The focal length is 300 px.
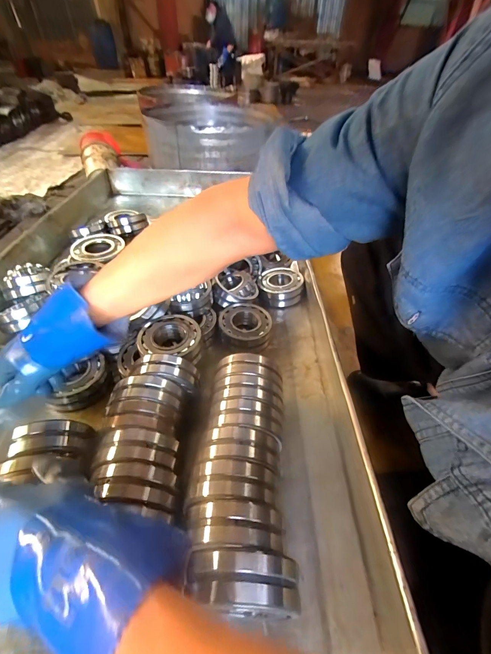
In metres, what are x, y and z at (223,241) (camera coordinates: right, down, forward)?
(-0.024, -0.094, 0.329)

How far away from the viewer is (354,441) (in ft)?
1.64

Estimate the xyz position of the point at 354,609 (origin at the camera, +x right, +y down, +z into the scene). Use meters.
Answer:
(0.123, 0.320, 0.339)

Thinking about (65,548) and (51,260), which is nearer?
(65,548)

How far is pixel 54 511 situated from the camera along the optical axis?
0.25 metres

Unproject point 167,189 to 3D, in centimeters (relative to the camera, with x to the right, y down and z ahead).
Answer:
(-33.7, -58.9, 127.6)

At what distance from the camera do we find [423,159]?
18.9 centimetres

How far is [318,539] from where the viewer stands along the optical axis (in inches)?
15.34

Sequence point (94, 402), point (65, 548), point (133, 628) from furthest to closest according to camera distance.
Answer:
point (94, 402), point (65, 548), point (133, 628)

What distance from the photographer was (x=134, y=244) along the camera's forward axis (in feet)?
1.11

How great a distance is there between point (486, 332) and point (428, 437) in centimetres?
10.0

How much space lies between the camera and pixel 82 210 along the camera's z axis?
1.02 m

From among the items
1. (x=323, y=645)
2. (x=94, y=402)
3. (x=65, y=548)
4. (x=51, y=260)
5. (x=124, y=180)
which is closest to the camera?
(x=65, y=548)

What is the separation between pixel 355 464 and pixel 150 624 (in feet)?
1.25

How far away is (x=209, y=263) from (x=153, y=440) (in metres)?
0.24

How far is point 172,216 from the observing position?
33.2 cm

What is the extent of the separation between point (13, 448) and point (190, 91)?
105.85 inches

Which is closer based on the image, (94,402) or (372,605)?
(372,605)

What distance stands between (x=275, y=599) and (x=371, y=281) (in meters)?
0.41

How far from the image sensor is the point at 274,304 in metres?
0.76

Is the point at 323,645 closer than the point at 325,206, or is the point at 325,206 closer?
the point at 325,206

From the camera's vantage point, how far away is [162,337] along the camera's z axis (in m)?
0.58

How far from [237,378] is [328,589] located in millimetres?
274
